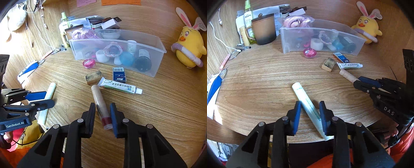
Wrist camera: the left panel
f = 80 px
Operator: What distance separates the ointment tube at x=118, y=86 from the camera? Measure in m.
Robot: It's roughly 0.144 m from the lens.
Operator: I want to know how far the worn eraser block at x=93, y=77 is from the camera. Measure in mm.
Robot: It's roughly 171 mm from the lens.
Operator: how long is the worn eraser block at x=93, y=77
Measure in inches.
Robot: It measures roughly 1.5 in.
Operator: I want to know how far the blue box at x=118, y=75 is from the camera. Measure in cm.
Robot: I'd say 17.1 cm.
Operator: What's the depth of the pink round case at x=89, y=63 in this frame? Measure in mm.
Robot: It's about 213 mm away.
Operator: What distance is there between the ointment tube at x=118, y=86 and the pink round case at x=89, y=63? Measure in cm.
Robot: Approximately 11.5 cm.
